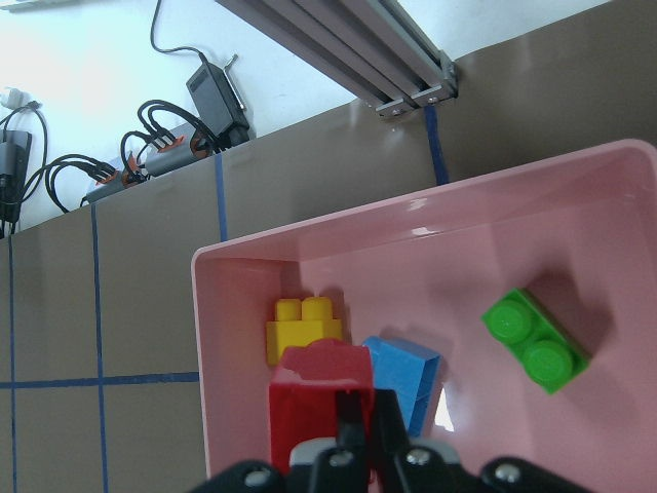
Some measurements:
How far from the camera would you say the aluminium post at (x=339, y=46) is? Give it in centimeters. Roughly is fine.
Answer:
approximately 30 centimeters
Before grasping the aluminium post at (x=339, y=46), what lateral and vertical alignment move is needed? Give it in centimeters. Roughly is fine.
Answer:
1 centimeter to the left / 17 centimeters up
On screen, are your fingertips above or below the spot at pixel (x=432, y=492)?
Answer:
above
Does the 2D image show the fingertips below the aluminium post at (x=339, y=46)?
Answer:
yes
